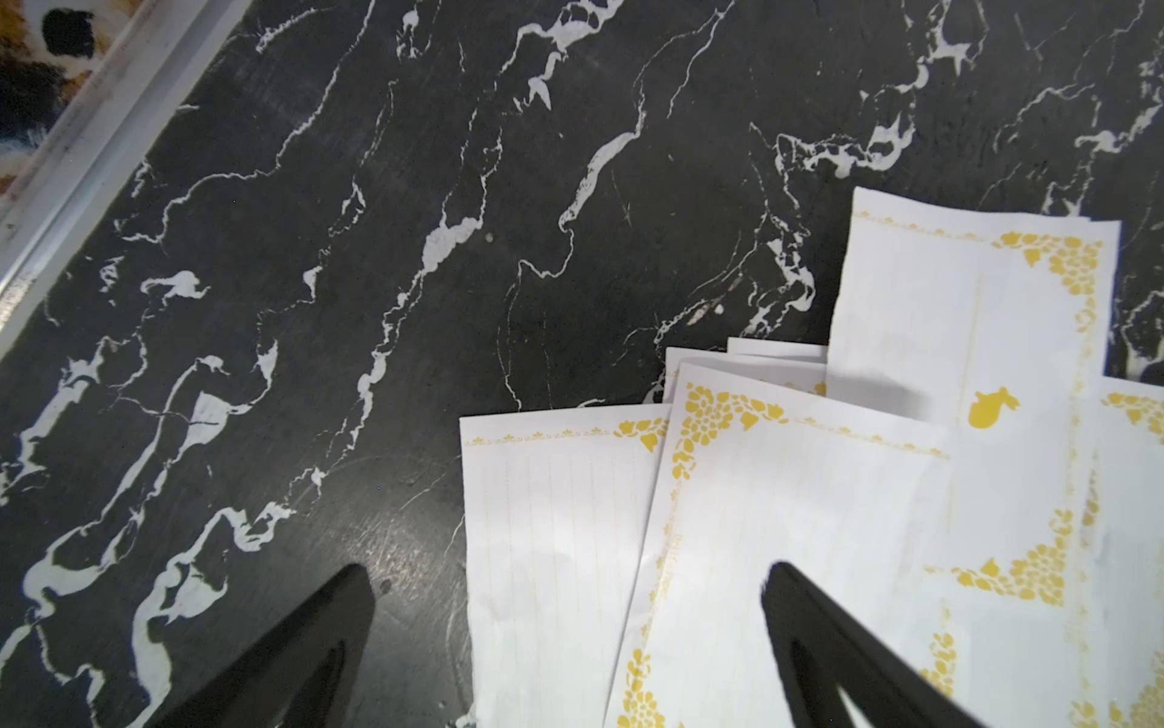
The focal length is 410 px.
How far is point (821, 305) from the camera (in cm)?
17.2
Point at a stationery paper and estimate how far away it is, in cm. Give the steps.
Pixel: (559, 471)
Opposite edges: (466, 572), (637, 565)
Apparent size = √((637 − 466)² + (572 − 565)²) = 171 px
Physical size ≈ 6.6 cm
Distance = focal length × physical size / apparent size = 410 × 6.6 / 171 = 15.8 cm
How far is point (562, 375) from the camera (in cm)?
16.3
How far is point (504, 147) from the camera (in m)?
0.16
